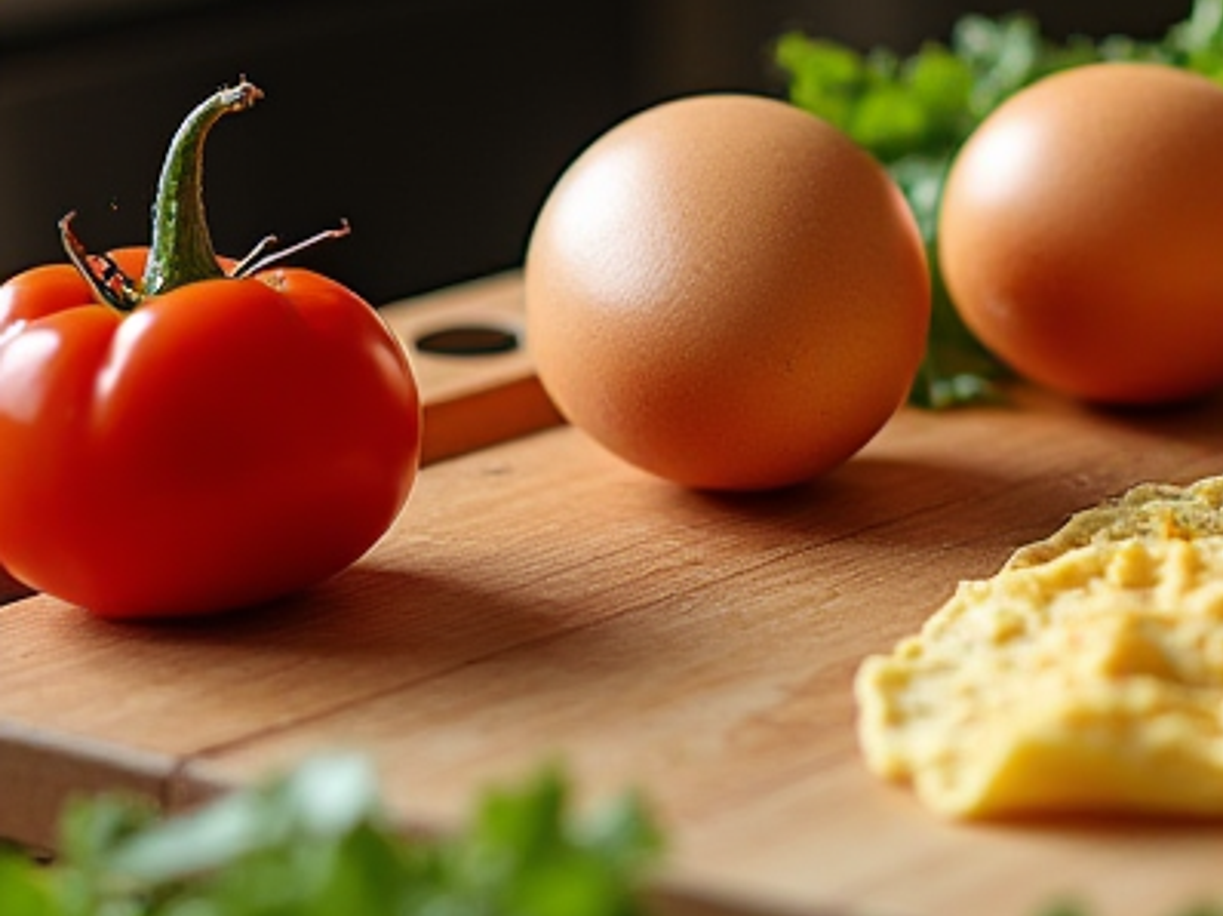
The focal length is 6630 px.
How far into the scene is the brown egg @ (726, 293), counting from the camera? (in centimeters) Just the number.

85

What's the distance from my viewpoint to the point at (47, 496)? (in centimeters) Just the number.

81

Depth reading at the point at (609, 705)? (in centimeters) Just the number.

80

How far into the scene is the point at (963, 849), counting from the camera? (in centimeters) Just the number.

76

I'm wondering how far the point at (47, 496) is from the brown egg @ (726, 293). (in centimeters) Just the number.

9

